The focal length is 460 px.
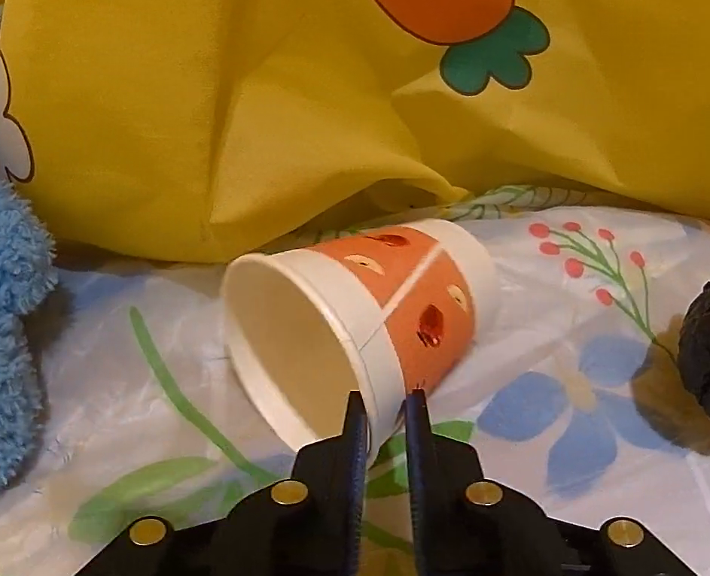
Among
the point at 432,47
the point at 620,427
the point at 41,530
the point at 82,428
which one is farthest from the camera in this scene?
the point at 432,47

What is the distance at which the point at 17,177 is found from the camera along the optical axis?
5.60 inches

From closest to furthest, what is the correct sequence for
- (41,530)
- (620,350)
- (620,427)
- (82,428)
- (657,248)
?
(41,530), (82,428), (620,427), (620,350), (657,248)

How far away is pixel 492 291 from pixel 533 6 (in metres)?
0.172

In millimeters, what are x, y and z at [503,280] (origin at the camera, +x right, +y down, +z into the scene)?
(73, -4, 218)

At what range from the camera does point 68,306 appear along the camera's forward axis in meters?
0.171

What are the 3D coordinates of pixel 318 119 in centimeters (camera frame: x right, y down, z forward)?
(-1.6, -7.0, 18.3)

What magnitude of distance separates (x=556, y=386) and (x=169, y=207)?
170mm

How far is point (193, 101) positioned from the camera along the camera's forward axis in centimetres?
12.1

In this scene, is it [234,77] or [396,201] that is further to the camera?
[396,201]

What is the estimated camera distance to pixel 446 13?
20.8cm

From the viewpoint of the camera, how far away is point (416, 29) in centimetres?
21.2

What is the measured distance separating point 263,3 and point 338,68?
0.061 meters

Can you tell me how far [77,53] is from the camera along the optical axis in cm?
10.7

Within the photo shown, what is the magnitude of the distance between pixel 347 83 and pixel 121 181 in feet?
0.395

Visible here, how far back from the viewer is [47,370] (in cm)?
15.3

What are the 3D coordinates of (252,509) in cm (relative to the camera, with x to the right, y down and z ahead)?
(-1.9, 3.9, 7.4)

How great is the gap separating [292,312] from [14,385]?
3.99 inches

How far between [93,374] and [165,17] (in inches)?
5.04

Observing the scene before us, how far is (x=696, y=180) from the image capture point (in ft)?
0.782

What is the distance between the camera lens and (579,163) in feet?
0.842

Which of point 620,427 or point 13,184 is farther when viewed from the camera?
point 620,427

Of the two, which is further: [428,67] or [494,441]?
[428,67]
